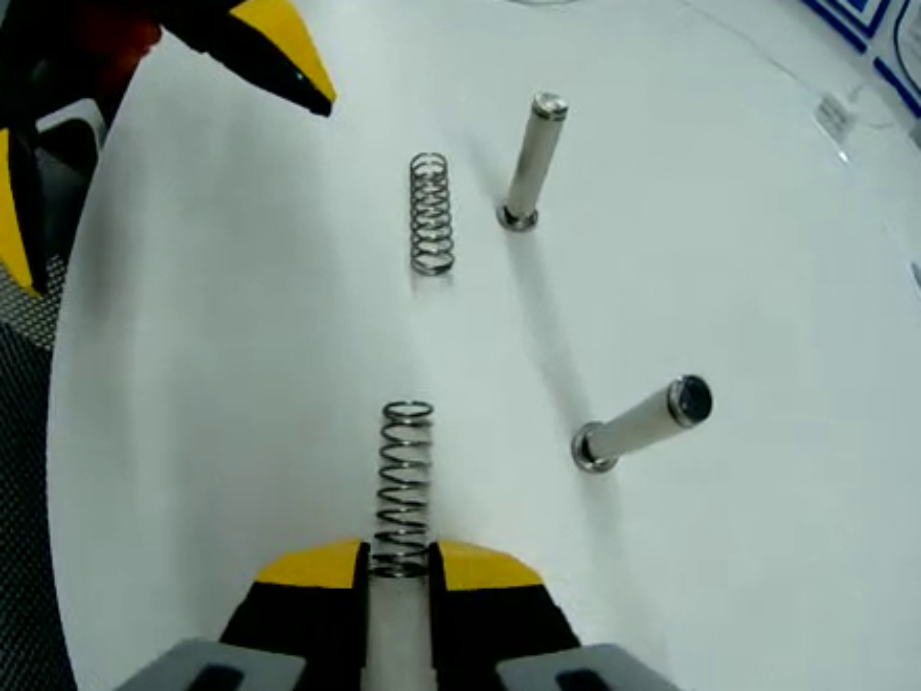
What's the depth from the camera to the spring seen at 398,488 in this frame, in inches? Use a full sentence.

The spring seen at 398,488 appears at a camera distance of 5.0 inches.

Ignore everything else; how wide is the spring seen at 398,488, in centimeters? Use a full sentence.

The estimated width of the spring seen at 398,488 is 1.6 centimeters.

